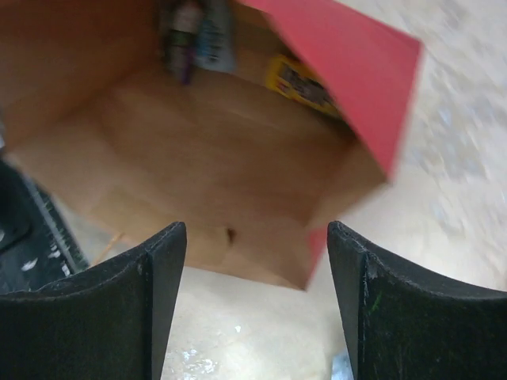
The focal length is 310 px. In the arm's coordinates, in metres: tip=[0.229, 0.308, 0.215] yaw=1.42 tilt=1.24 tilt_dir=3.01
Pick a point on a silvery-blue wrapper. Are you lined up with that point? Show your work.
Silvery-blue wrapper: pixel (214, 43)
Spot straight below the gripper: (263, 257)
Offset right in the image ≈ -0.065 m
Offset up in the image ≈ 0.279 m
Image right, in the arm's axes = (cos(yaw), sin(yaw)) = (cos(1.42), sin(1.42)) = (0.150, 0.989)
Image up, in the arm's axes = (-sin(yaw), cos(yaw)) = (-0.989, 0.150)
Move = offset right × image right + offset up × image up = -0.065 × (0.150, 0.989) + 0.279 × (-0.989, 0.150) = (-0.286, -0.022) m
Goal = tip + move = (0.229, 0.308) + (-0.286, -0.022) = (-0.057, 0.286) m
Length of the move = √((-0.286)² + (-0.022)²) = 0.287 m
Lined up (within 0.02 m)? 0.287 ≥ 0.02, so no
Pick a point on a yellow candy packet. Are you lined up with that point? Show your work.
Yellow candy packet: pixel (305, 85)
Spot straight below the gripper: (263, 257)
Offset right in the image ≈ 0.048 m
Offset up in the image ≈ 0.214 m
Image right, in the arm's axes = (cos(yaw), sin(yaw)) = (cos(1.42), sin(1.42)) = (0.150, 0.989)
Image up, in the arm's axes = (-sin(yaw), cos(yaw)) = (-0.989, 0.150)
Move = offset right × image right + offset up × image up = 0.048 × (0.150, 0.989) + 0.214 × (-0.989, 0.150) = (-0.204, 0.080) m
Goal = tip + move = (0.229, 0.308) + (-0.204, 0.080) = (0.025, 0.388) m
Length of the move = √((-0.204)² + 0.080²) = 0.219 m
Lined up (within 0.02 m)? 0.219 ≥ 0.02, so no
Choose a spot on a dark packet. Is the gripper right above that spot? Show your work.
Dark packet: pixel (181, 43)
Spot straight below the gripper: (263, 257)
Offset right in the image ≈ -0.100 m
Offset up in the image ≈ 0.262 m
Image right, in the arm's axes = (cos(yaw), sin(yaw)) = (cos(1.42), sin(1.42)) = (0.150, 0.989)
Image up, in the arm's axes = (-sin(yaw), cos(yaw)) = (-0.989, 0.150)
Move = offset right × image right + offset up × image up = -0.100 × (0.150, 0.989) + 0.262 × (-0.989, 0.150) = (-0.274, -0.060) m
Goal = tip + move = (0.229, 0.308) + (-0.274, -0.060) = (-0.045, 0.248) m
Length of the move = √((-0.274)² + (-0.060)²) = 0.280 m
Lined up (within 0.02 m)? 0.280 ≥ 0.02, so no
